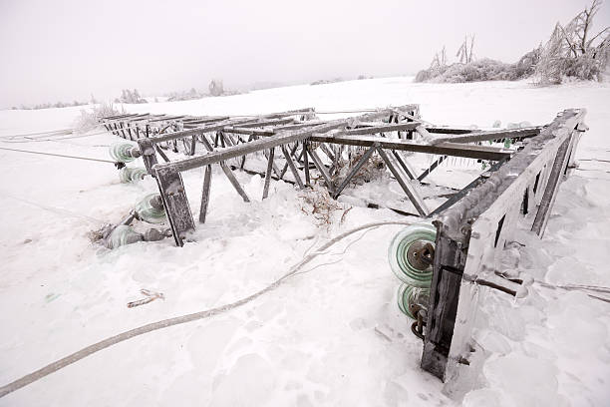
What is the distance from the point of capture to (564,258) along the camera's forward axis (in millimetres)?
2828

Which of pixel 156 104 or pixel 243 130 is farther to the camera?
pixel 156 104

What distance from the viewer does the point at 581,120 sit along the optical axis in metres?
4.47

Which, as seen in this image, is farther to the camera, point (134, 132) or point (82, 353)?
point (134, 132)

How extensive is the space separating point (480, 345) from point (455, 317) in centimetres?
73

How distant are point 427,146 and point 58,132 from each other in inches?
938

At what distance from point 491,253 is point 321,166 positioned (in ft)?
11.1

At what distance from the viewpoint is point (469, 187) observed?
3.06 metres

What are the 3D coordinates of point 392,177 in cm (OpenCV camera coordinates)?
(195, -59, 571)

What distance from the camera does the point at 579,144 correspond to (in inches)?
257

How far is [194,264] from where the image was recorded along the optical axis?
321cm

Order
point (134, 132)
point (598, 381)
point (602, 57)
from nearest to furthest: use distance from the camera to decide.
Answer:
point (598, 381), point (602, 57), point (134, 132)

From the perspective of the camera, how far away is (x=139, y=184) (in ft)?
22.3

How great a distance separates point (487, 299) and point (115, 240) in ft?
15.2

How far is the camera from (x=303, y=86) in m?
32.7

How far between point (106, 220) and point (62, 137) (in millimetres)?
16886

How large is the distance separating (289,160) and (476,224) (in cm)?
361

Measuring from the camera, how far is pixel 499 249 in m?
1.90

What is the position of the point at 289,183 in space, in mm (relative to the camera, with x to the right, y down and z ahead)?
(-352, -466, 5820)

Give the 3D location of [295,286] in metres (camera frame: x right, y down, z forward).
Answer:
(-0.10, 0.90, 2.77)

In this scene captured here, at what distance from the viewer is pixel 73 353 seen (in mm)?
2176

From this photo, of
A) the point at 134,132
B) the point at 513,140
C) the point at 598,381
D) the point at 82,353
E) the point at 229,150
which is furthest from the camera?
the point at 134,132
